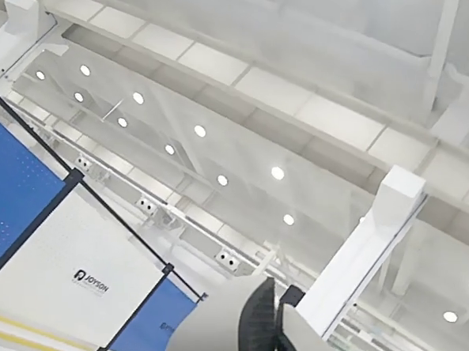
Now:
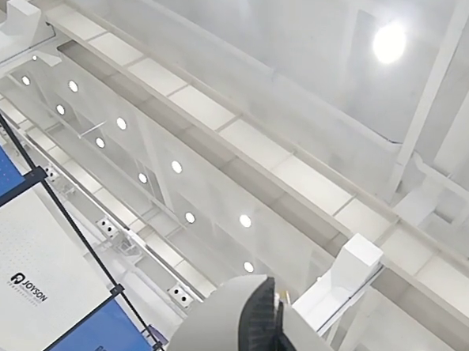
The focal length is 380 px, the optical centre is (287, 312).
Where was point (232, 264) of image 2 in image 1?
[272, 220]
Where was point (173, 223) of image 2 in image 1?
[207, 189]
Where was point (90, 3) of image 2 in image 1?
out of view
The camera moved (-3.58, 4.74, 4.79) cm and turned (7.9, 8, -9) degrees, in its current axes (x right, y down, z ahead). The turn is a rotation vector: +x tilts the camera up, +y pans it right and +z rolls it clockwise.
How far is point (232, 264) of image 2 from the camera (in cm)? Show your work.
Match in image 1: (272, 220)
Lens distortion: small
With the camera's turn undone = (272, 220) rotated by (-7.9, -8, 9) degrees = (230, 268)
Parallax in y = 268 - 264 = 4 px, too small to triangulate
Depth ≈ 738.3 cm
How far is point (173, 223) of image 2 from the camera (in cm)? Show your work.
Match in image 1: (207, 189)
Lens distortion: small
With the camera's turn undone = (207, 189) rotated by (-7.9, -8, 9) degrees = (170, 226)
Parallax in x = 170 - 173 = -3 px, too small to triangulate
Depth ≈ 753.6 cm
